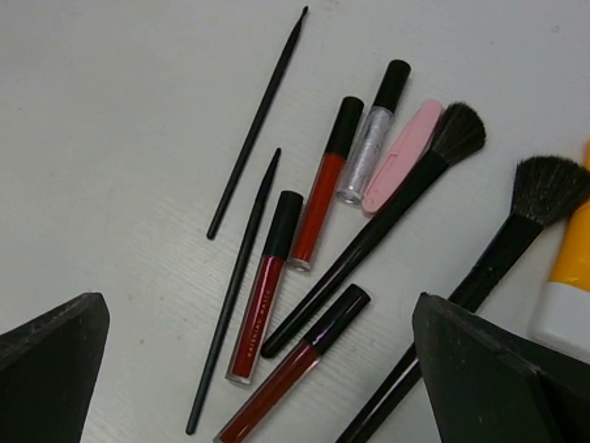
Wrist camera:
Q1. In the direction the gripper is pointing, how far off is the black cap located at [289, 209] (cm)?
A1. 10.7 centimeters

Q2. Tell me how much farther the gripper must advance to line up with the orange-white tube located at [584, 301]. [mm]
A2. 51 millimeters

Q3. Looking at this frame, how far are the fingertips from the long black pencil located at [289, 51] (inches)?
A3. 8.4 inches

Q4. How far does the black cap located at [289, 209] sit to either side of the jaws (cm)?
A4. 1.6 centimeters to the right

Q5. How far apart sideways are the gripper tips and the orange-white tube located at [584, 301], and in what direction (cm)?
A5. 15.3 centimeters to the right

